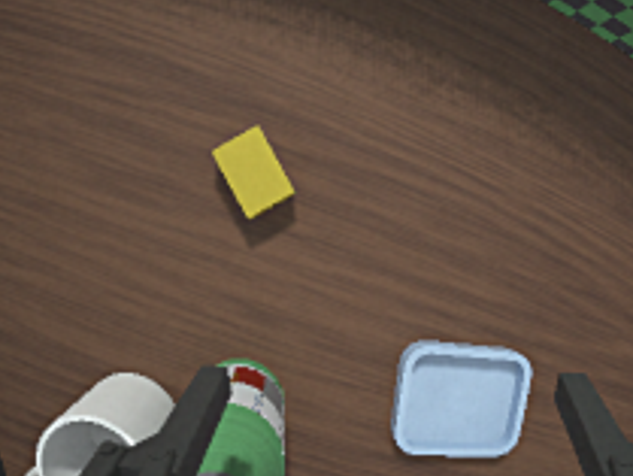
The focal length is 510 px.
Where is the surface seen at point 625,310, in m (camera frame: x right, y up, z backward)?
(0.237, -0.051, -0.343)

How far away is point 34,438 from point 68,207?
0.166 meters

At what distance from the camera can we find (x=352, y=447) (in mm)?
333

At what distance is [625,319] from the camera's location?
343 mm

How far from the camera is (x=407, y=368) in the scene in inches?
12.54

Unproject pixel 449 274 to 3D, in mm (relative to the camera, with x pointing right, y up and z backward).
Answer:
(89, -24, -335)

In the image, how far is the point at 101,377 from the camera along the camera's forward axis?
1.062 ft

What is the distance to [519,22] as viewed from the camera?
33.5 cm

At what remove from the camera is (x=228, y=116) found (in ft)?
1.069

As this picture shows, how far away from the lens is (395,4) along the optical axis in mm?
330

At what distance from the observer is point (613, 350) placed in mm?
343

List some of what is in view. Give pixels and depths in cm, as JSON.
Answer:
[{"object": "tray", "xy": [458, 398], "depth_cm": 33.3}, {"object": "block", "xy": [252, 171], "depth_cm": 30.4}, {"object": "mug", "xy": [116, 407], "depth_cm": 26.3}, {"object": "bottle", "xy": [240, 459], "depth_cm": 20.6}]

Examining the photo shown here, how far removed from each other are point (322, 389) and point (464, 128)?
0.200m
